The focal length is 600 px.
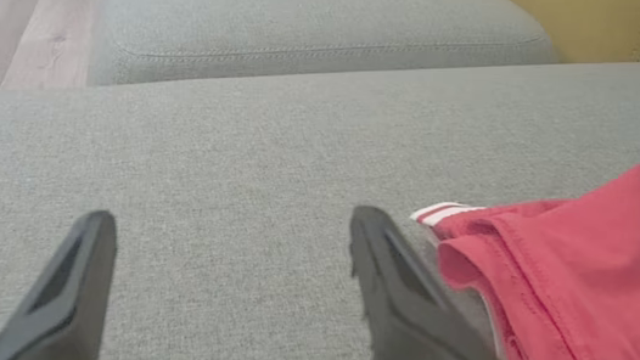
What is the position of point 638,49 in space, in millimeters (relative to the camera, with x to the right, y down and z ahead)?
(367, -153, 743)

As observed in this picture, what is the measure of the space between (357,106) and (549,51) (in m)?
0.428

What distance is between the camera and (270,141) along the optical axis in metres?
0.391

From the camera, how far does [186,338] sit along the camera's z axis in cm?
25.2

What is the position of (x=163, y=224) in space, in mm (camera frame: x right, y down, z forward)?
(-83, 24, 309)

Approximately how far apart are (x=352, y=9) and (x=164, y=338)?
0.554 meters

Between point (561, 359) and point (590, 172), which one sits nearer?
point (561, 359)

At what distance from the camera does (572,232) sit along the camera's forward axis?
26.5cm

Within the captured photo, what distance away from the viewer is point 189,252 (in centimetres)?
29.4

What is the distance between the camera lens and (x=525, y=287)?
23.8 cm

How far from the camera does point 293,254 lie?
299 millimetres

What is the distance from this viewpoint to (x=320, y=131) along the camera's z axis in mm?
407

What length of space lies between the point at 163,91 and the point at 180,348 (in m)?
0.274

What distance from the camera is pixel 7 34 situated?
1530 millimetres

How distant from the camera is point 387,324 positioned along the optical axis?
0.287ft

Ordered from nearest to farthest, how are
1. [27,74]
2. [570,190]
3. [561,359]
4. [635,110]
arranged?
[561,359]
[570,190]
[635,110]
[27,74]

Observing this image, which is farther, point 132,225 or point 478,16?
point 478,16

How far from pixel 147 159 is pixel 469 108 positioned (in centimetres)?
23.6

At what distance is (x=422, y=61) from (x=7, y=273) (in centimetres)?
54.1

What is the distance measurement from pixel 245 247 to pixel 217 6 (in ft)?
1.532

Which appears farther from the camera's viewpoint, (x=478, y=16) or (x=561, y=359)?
(x=478, y=16)

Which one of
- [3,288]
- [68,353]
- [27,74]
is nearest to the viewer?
[68,353]

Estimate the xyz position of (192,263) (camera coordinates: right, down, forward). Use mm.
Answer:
(-63, 41, 289)
